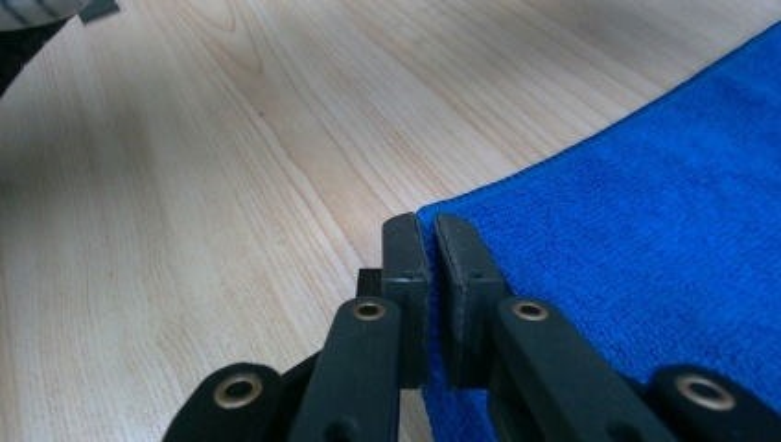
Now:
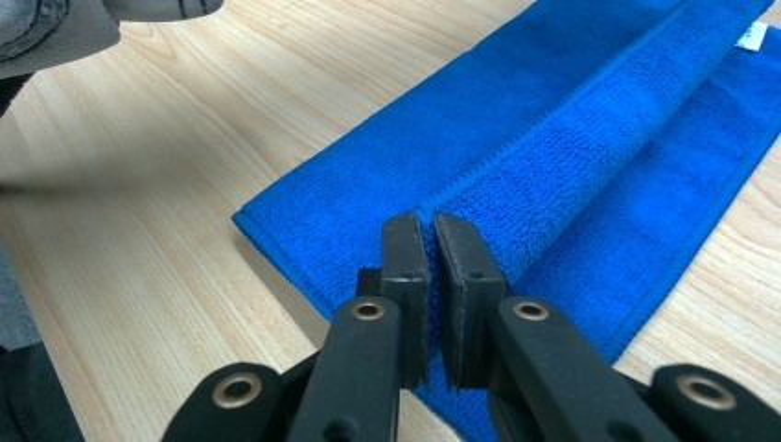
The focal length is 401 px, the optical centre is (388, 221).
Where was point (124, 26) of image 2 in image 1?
[200, 11]
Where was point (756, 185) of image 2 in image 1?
out of view
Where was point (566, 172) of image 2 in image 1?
moved
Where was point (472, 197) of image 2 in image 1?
moved
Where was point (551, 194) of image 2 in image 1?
moved
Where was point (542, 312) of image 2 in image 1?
on the gripper
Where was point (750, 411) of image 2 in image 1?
on the gripper
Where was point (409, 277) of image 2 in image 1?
on the gripper
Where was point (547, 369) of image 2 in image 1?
on the gripper
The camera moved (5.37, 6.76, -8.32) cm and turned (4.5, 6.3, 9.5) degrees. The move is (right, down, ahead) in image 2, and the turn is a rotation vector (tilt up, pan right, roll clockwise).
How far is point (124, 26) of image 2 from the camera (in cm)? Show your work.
Same point in image 1: (200, 11)
Lens distortion: small
With the camera's turn undone = (200, 11) rotated by (-4.5, -6.3, -9.5) degrees = (120, 76)
Parallax in y = 76 - 26 = 50 px
Pixels from centre = 76 - 221 = -145 px
Depth = (focal length × move down - pixels from centre × move ahead) / parallax = (401 × 6.76 - (-145) × (-8.32)) / 50 = (2710.76 - 1206.4) / 50 = 1504.36 / 50 = 30.1 cm
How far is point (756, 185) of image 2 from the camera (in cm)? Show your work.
Same point in image 1: out of view, so can't triangulate
Depth by eye ≈ 17.5 cm
